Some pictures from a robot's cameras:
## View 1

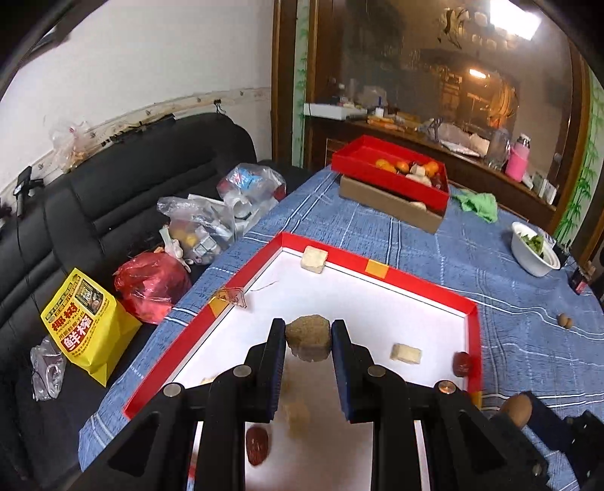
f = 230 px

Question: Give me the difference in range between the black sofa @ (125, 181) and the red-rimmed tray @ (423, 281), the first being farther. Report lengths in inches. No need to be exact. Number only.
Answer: 17

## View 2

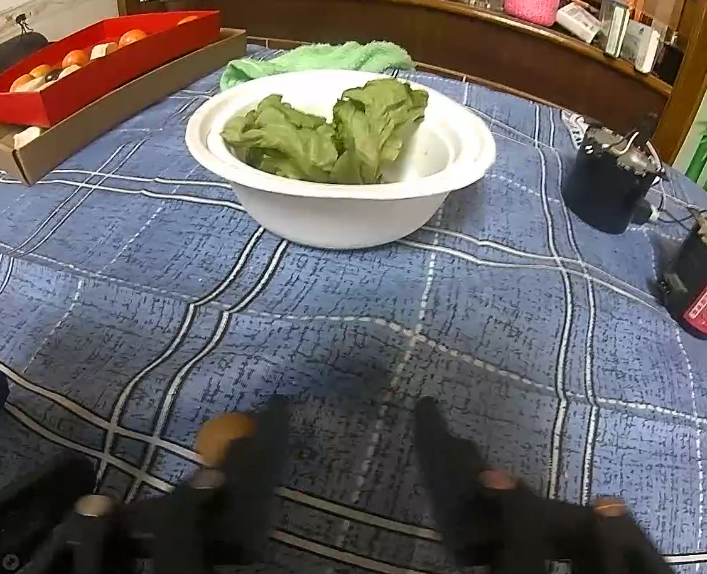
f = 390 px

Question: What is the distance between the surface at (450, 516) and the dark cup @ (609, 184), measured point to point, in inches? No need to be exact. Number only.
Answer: 9

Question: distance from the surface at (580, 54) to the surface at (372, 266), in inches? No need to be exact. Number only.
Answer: 20

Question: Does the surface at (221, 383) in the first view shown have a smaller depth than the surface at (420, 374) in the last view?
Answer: Yes

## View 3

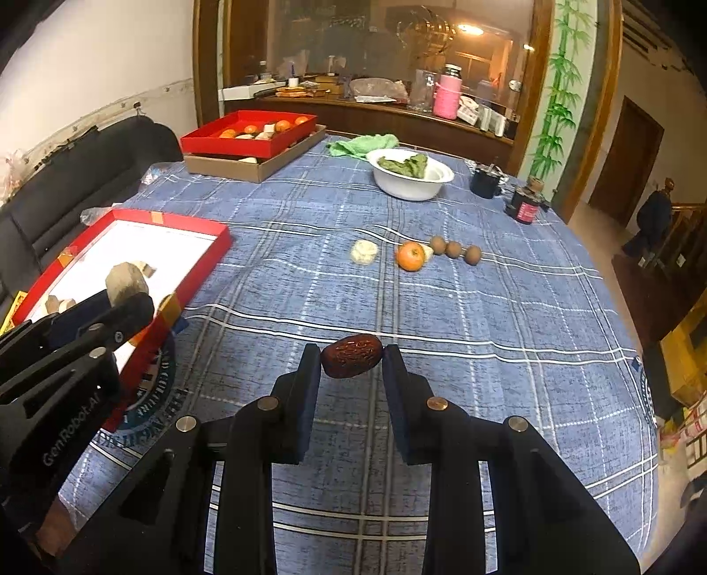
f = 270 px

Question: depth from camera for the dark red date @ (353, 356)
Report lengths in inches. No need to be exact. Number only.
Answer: 5

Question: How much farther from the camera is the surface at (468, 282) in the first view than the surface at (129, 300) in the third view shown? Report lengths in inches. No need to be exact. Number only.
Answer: 7

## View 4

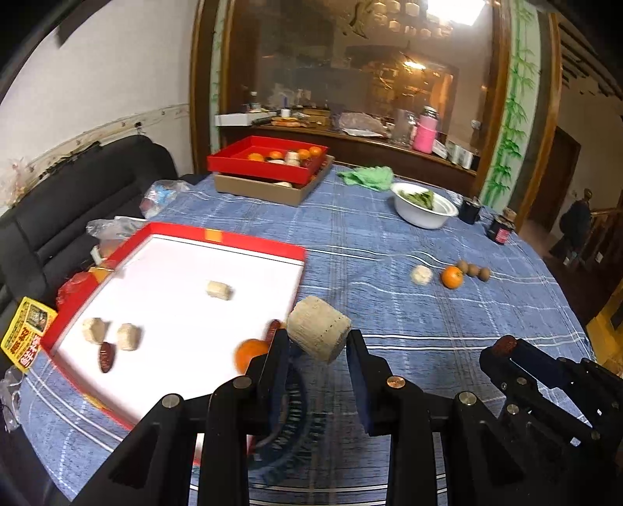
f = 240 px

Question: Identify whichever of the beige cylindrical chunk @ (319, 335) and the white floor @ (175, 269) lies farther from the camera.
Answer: white floor

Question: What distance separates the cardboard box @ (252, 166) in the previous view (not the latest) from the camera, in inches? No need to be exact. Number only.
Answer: 17

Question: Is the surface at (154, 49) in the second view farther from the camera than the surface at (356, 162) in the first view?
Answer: No

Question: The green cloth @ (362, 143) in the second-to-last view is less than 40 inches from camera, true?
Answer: Yes

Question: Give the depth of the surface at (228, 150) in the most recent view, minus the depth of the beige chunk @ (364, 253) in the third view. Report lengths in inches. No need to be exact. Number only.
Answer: 9

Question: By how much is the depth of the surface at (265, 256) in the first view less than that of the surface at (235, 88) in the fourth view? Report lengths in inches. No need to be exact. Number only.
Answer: 26

